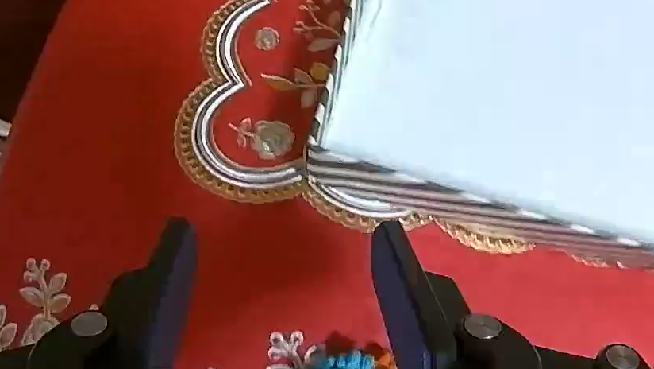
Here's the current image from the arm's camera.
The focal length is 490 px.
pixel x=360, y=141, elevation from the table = 0.0 cm
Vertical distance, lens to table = 17.9 cm
